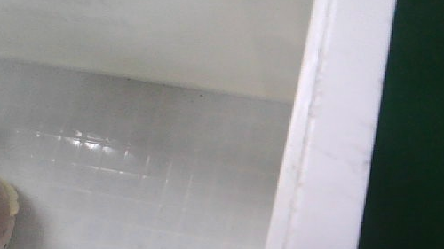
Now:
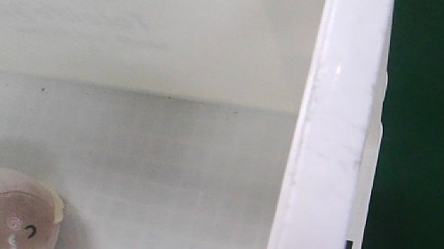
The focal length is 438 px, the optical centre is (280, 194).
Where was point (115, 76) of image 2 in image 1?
[72, 61]
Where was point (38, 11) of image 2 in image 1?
out of view
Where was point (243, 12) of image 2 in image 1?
out of view
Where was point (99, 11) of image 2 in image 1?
out of view
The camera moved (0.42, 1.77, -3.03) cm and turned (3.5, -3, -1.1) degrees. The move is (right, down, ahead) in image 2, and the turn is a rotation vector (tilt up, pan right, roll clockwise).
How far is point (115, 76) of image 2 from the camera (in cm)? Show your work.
Same point in image 1: (72, 61)
Lens distortion: small
Corrected for the turn = (72, 61) rotated by (-3.5, 3, 1.1) degrees = (105, 89)
Disparity in y = 89 − 76 = 13 px
Pixels from centre = 89 − 194 = -105 px
Depth = (focal length × move down − pixels from centre × move ahead) ÷ disparity = (438 × 1.77 − (-105) × (-3.03)) ÷ 13 = (775.26 − 318.15) ÷ 13 = 457.11 ÷ 13 = 35.2 cm
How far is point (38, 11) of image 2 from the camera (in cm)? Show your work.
Same point in image 1: out of view, so can't triangulate
Depth by eye ≈ 26.3 cm
